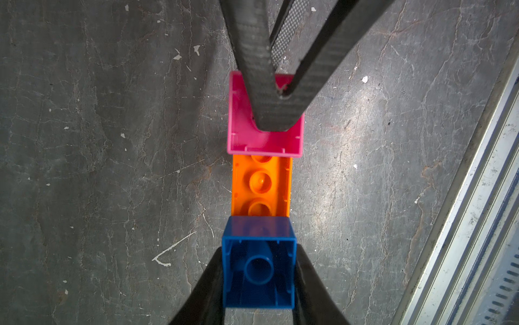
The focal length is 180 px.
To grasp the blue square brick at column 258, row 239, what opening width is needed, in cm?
That'd be about 3.1 cm.

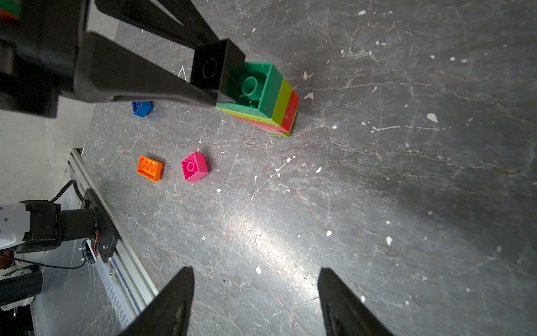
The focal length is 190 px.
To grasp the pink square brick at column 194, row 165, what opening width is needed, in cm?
That'd be about 3.9 cm.

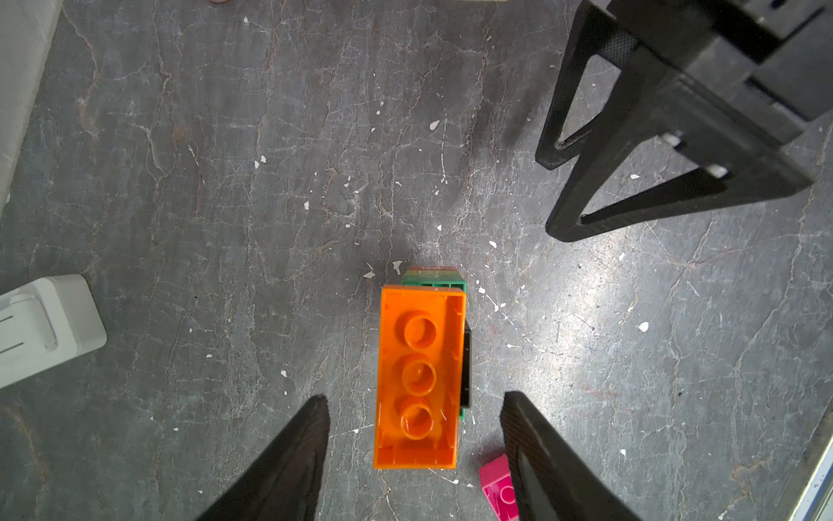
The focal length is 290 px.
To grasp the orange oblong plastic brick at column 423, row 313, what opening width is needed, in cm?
That'd be about 3.2 cm.

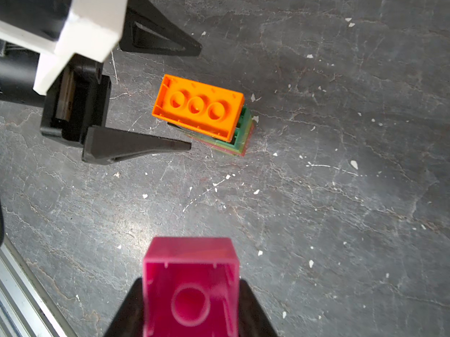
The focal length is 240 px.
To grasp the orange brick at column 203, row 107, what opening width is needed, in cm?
That'd be about 3.3 cm.

